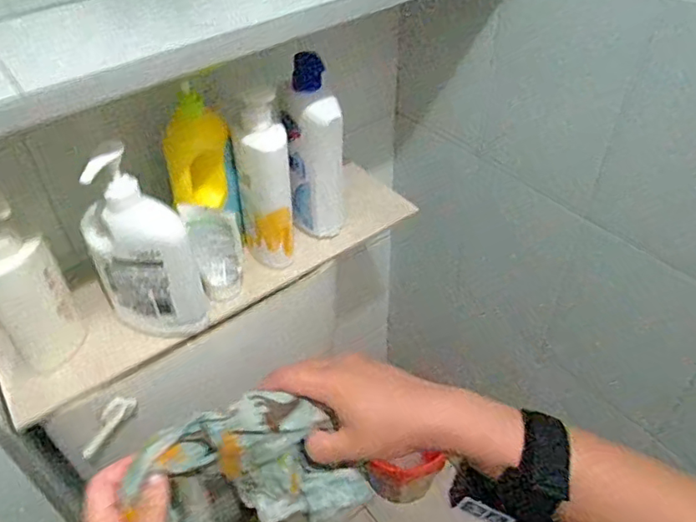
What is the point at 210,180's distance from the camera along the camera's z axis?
2.159 ft

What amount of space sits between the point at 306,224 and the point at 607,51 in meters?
0.45

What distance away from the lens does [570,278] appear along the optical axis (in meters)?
0.99

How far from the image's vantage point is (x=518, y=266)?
1.06 meters

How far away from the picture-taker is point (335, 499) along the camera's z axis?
15.75 inches

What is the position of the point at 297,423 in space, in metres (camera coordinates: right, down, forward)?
(-0.037, 0.118, 0.401)

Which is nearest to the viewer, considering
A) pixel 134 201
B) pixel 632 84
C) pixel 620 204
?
pixel 134 201

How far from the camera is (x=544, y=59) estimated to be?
771 mm

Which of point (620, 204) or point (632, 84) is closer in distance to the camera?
point (632, 84)

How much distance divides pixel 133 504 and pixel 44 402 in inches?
12.68

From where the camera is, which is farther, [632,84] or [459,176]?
[459,176]

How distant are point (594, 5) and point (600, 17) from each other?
0.02 metres

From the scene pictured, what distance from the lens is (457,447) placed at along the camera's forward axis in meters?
0.37

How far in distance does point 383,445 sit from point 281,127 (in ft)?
1.31

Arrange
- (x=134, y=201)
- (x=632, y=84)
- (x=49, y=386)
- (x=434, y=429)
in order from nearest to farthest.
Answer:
(x=434, y=429) < (x=134, y=201) < (x=49, y=386) < (x=632, y=84)

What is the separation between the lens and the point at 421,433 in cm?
38.0

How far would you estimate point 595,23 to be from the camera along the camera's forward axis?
67.1 cm

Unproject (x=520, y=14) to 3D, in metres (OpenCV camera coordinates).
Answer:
(0.233, -0.335, 0.741)

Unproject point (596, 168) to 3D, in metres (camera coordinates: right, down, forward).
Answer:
(0.360, -0.136, 0.816)

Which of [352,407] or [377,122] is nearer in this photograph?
[352,407]

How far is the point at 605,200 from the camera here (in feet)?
2.74

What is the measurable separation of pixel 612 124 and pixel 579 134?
53 millimetres

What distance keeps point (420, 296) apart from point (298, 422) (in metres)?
0.88
